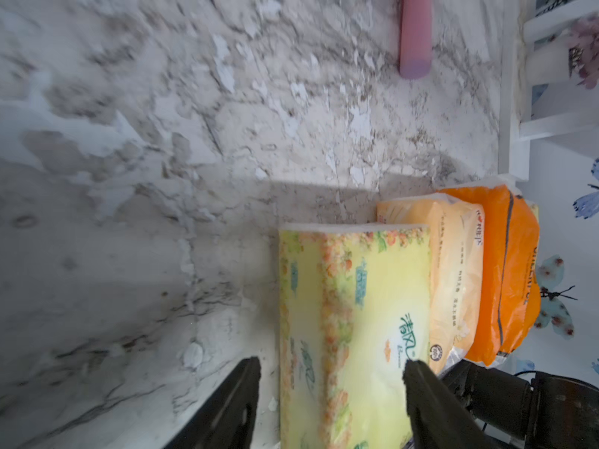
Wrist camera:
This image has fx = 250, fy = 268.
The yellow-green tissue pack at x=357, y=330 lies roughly 0.026 metres from the fingertips.
